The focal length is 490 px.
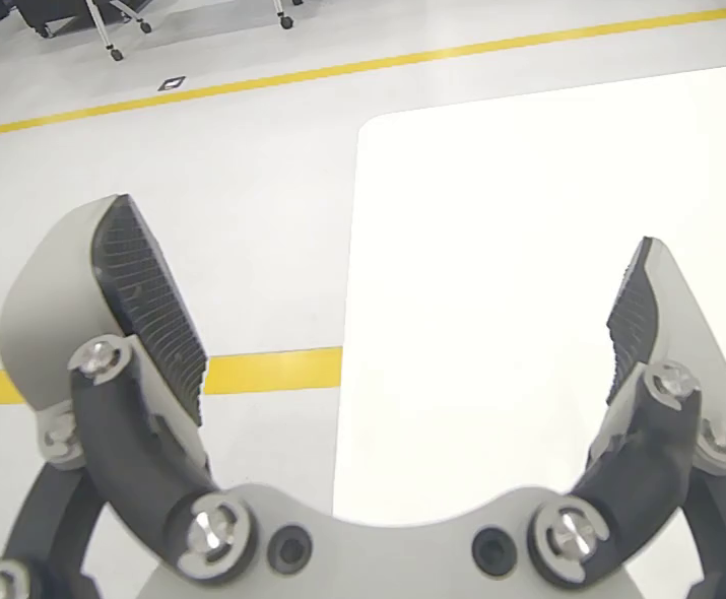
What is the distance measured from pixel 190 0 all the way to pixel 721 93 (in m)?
3.632

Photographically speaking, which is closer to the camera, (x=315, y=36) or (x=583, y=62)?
(x=583, y=62)

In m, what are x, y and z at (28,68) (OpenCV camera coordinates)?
(-2.162, -1.462, 2.974)

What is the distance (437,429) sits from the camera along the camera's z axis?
30.2cm

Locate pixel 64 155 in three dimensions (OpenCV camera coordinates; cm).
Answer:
(-133.0, -63.0, 213.1)

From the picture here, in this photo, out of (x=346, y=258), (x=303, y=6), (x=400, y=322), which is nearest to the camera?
(x=400, y=322)

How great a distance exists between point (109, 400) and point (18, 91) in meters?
3.552

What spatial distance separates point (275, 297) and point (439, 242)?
3.380 ft

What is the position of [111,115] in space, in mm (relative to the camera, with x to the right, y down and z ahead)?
(-1214, -874, 2267)

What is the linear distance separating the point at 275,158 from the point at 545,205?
151.4 centimetres

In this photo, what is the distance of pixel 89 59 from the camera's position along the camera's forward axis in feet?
9.229

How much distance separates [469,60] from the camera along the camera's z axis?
74.60 inches

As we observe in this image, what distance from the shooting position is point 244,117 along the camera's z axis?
198.1 cm

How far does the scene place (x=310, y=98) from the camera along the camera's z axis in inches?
76.79

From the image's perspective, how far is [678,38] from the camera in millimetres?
1669

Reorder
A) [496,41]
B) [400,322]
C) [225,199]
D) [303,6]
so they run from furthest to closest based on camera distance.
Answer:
1. [303,6]
2. [496,41]
3. [225,199]
4. [400,322]

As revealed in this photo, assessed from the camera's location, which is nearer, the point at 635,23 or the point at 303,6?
the point at 635,23

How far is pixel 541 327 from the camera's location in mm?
321

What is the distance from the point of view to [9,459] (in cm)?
128.3

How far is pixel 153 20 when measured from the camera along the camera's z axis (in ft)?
9.885

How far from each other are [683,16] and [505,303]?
87.51 inches

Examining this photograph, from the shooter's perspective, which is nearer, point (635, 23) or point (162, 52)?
point (635, 23)

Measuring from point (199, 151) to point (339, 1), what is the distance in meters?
1.406
